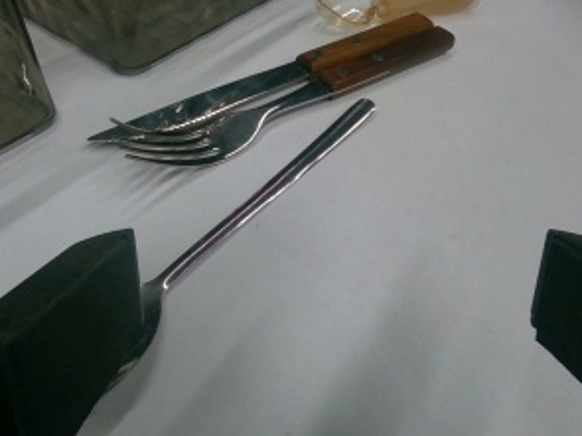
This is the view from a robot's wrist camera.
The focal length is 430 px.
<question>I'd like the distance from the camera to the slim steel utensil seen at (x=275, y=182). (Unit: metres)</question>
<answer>0.171 metres or so.</answer>
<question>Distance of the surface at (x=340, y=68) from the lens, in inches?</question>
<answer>That's 8.3 inches.</answer>
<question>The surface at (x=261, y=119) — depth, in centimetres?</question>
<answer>19.0 centimetres.</answer>
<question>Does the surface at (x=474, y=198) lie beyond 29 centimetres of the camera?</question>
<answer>No</answer>
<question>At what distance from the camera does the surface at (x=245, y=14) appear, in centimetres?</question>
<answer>That's 24.9 centimetres.</answer>
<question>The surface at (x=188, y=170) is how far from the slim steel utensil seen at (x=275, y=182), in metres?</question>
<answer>I'd say 0.035 metres.</answer>
